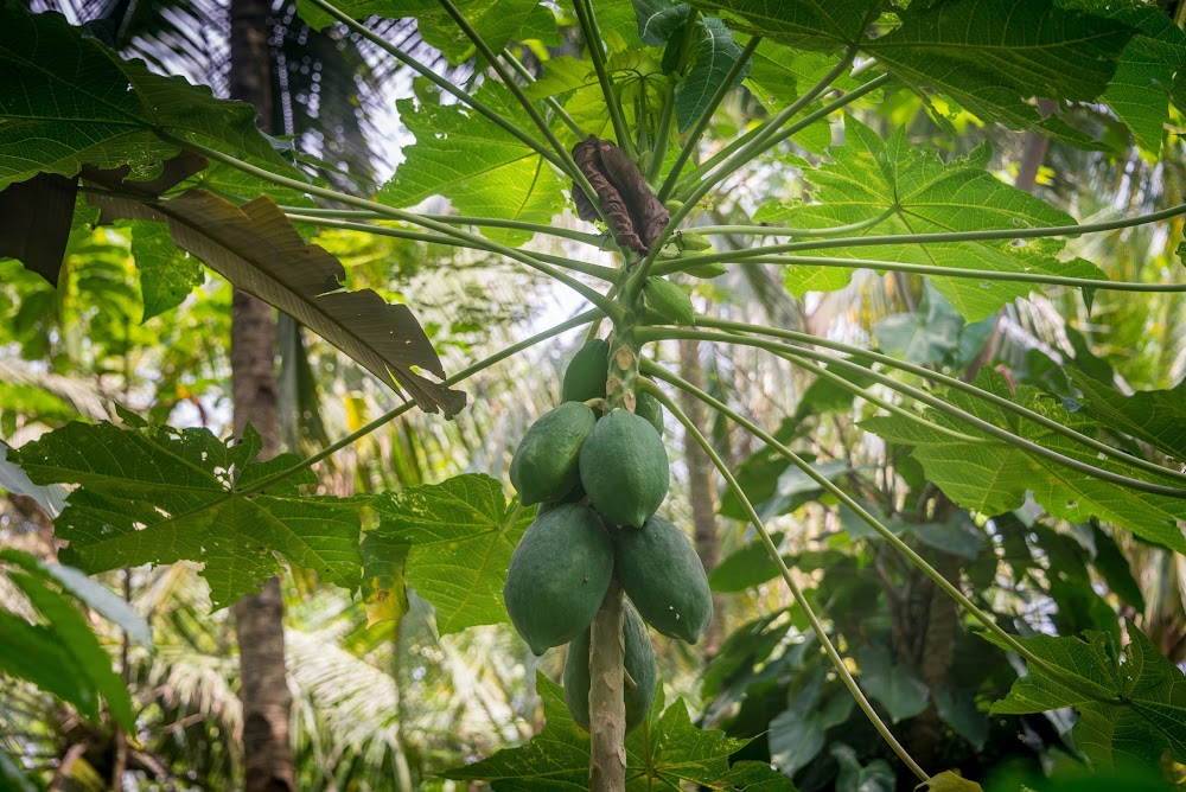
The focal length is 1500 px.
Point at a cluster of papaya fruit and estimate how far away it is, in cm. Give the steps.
Location: (599, 535)
Edges: (585, 346), (627, 727)
Apparent size = sqrt((627 - 585)^2 + (727 - 346)^2) = 383 px
Actual size: about 44.8 cm
Depth = focal length * actual size / apparent size = 1500 * 44.8 / 383 = 175.5 cm
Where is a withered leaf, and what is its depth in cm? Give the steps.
Location: (301, 286)
Edges: (91, 197), (461, 393)
Apparent size = sqrt((461 - 91)^2 + (393 - 197)^2) = 419 px
Actual size: about 55.9 cm
Depth = focal length * actual size / apparent size = 1500 * 55.9 / 419 = 200.1 cm
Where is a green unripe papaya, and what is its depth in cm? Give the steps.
Location: (559, 576)
Edges: (533, 651), (582, 506)
Apparent size = sqrt((582 - 533)^2 + (651 - 506)^2) = 153 px
Actual size: about 17.4 cm
Depth = focal length * actual size / apparent size = 1500 * 17.4 / 153 = 170.6 cm
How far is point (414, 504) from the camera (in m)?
2.115
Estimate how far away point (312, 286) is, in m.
2.011
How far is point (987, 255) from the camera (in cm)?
236.3
